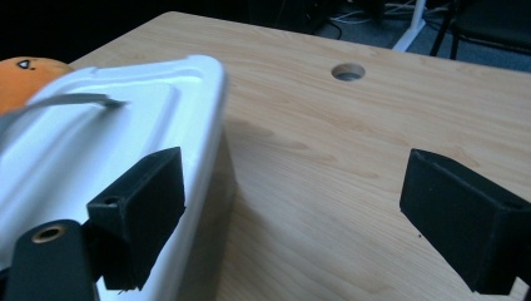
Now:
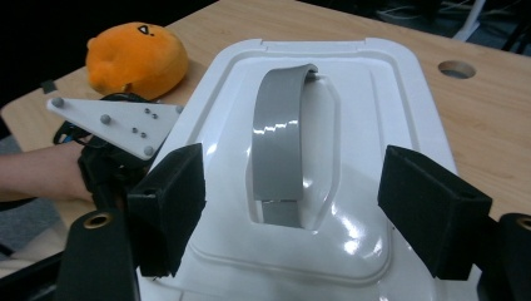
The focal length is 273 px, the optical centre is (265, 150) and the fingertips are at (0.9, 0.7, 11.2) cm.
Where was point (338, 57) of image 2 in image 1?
[160, 78]
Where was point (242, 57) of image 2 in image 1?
[71, 87]
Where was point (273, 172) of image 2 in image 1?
out of view
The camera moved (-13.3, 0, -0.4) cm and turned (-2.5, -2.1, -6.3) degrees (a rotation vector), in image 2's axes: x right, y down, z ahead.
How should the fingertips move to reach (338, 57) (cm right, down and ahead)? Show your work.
In image 1: (160, 78)
Lens distortion: small
With the camera's turn undone = (160, 78) rotated by (2.5, 2.1, 6.3) degrees = (179, 56)
Disparity in x = 179 - 338 = -159 px
Pixels from centre = 179 - 265 = -86 px
Depth = (focal length * move right - pixels from centre * move ahead) / disparity = (273 * (-13.3) - (-86) * (-0.4)) / (-159) = (-3630.9 - 34.4) / (-159) = -3665.3 / (-159) = 23.1 cm
Right of the camera = (x - centre x) * depth / focal length = (338 - 265) * 23.1 / 273 = 6.2 cm
Down from the camera = (y - centre y) * depth / focal length = (57 - 150) * 23.1 / 273 = -7.9 cm
Offset = (right, down, depth) - fingertips = (6.2, -7.9, 23.1) - (0.9, 0.7, 11.2) = (5.3, -8.6, 11.9) cm
Between the fingers? no
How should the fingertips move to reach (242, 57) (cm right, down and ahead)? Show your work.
In image 1: (71, 87)
Lens distortion: small
With the camera's turn undone = (71, 87) rotated by (2.5, 2.1, 6.3) degrees = (92, 56)
Disparity in x = 92 - 242 = -150 px
Pixels from centre = 92 - 265 = -173 px
Depth = (focal length * move right - pixels from centre * move ahead) / disparity = (273 * (-13.3) - (-173) * (-0.4)) / (-150) = (-3630.9 - 69.2) / (-150) = -3700.1 / (-150) = 24.7 cm
Right of the camera = (x - centre x) * depth / focal length = (242 - 265) * 24.7 / 273 = -2.1 cm
Down from the camera = (y - centre y) * depth / focal length = (57 - 150) * 24.7 / 273 = -8.4 cm
Offset = (right, down, depth) - fingertips = (-2.1, -8.4, 24.7) - (0.9, 0.7, 11.2) = (-3.0, -9.1, 13.5) cm
Between the fingers? no
